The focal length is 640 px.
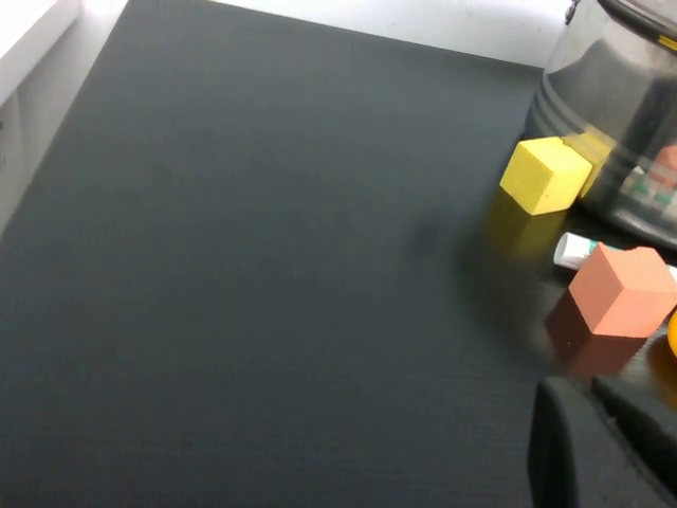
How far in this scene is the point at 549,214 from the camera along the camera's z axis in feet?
1.403

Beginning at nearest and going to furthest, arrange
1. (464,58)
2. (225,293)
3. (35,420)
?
(35,420) → (225,293) → (464,58)

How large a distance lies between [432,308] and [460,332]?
0.020 meters

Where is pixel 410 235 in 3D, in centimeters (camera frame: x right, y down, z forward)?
(4.5, -1.6, 37.6)

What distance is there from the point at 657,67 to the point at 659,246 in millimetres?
115

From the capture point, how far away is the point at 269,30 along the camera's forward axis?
0.568m

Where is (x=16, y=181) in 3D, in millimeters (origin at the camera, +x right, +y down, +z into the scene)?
(-287, -73, 581)

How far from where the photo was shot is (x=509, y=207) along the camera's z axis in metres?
0.424

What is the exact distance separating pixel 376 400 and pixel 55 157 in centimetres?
22.7

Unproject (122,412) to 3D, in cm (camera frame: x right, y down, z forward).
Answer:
(-8.1, 5.7, 24.7)

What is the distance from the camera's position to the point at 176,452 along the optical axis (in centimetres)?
23.8

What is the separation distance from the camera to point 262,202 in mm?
369

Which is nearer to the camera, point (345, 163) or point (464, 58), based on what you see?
point (345, 163)

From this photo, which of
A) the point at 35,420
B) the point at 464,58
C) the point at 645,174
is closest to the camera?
the point at 35,420

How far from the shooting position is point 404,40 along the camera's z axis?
63.7 cm

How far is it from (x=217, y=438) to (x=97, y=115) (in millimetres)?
246

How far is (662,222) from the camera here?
1.355 ft

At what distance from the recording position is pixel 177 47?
0.501m

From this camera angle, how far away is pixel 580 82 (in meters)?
0.428

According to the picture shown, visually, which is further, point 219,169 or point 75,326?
point 219,169

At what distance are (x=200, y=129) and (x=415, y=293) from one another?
183 mm

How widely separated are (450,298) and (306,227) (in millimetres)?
90

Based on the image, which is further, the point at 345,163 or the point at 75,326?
the point at 345,163
